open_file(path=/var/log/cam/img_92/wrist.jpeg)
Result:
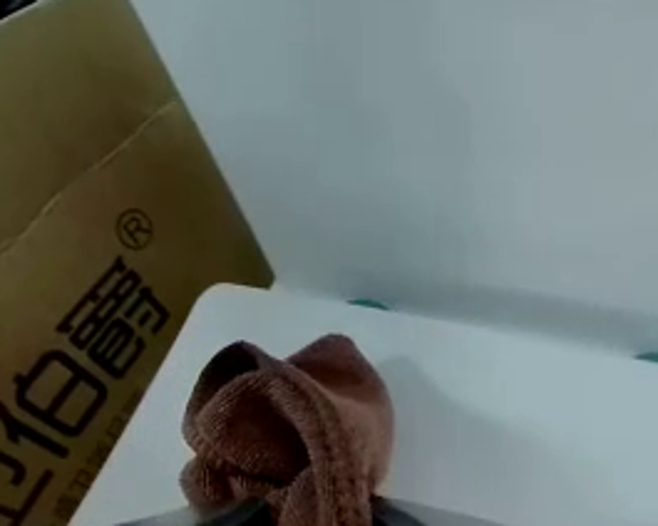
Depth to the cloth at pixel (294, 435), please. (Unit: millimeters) ~100 mm.
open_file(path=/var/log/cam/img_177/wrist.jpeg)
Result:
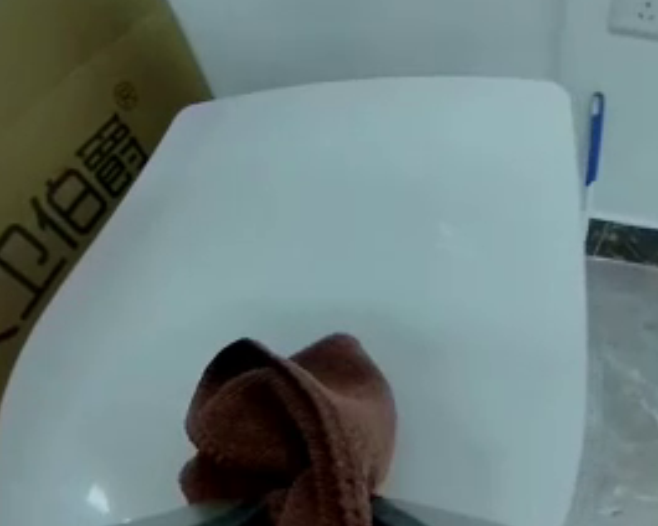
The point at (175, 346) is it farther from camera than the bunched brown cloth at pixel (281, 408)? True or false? True.
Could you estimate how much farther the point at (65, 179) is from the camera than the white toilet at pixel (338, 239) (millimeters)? ~140 mm.
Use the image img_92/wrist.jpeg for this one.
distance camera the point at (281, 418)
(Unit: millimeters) ~102 mm.
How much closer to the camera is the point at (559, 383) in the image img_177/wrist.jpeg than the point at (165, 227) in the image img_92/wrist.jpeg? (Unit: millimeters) 176 mm.
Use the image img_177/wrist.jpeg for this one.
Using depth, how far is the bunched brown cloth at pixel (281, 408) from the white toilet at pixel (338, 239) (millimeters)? ~130 mm.
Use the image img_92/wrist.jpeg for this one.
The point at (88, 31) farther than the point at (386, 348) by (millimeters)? ~65 mm.
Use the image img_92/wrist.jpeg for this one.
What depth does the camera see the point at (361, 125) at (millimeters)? ~154 mm.
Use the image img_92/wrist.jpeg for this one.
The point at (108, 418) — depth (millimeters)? ~274 mm.
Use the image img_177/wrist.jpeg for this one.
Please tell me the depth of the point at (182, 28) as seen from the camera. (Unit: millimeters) ~347 mm.
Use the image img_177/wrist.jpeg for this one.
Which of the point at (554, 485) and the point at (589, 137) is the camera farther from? The point at (589, 137).
